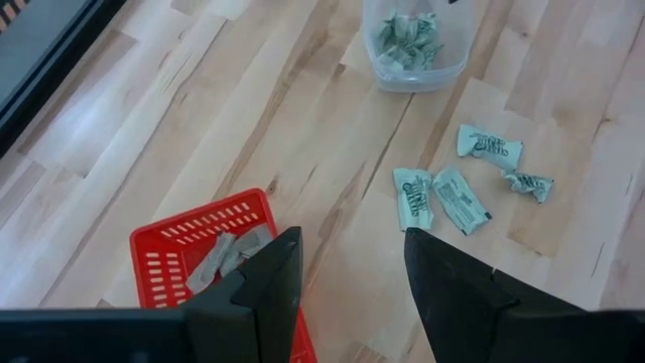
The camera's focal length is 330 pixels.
**Question:** Find the distance between the red basket near (197, 251) and the camera. Report lengths in cm.
**Answer:** 30.4 cm.

**Question:** Wrist camera view: which way, up or down, to aim the gripper at the red basket near (197, 251)?
**Answer:** Down.

**Question:** how much to nudge the hand left or right for the red basket near (197, 251)
Report lengths in cm.
**Answer:** Left 13.0 cm.

